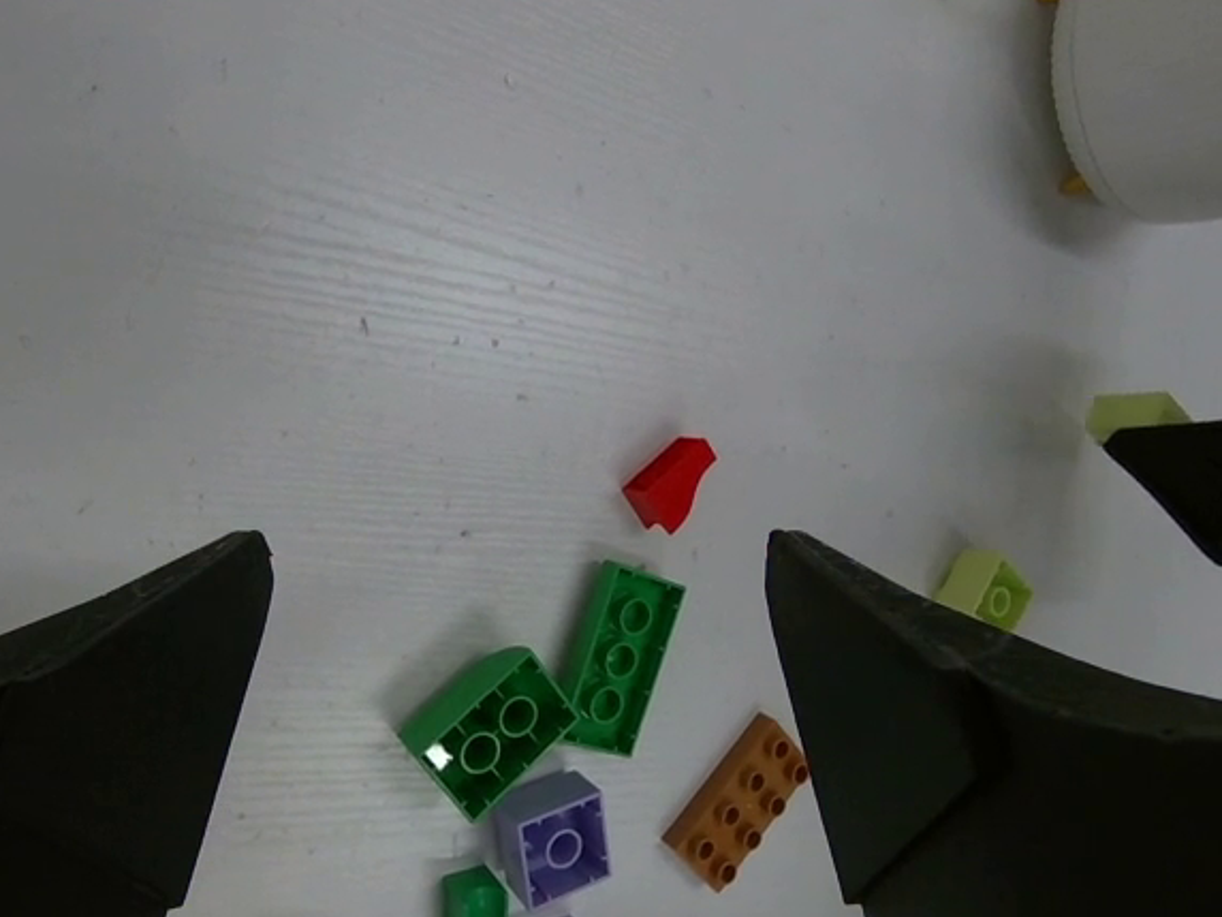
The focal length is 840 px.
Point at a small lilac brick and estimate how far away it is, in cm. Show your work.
Pixel: (550, 819)
Opposite edges: (540, 782), (567, 892)
Size in the image = √((567 − 540)² + (892 − 782)²) = 113 px
Actual size ≈ 3.6 cm
Distance from the camera = focal length × actual size ÷ size in the image = 840 × 3.6 ÷ 113 = 26.8 cm
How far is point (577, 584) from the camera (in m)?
0.293
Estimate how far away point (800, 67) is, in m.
0.324
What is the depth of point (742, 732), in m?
0.331
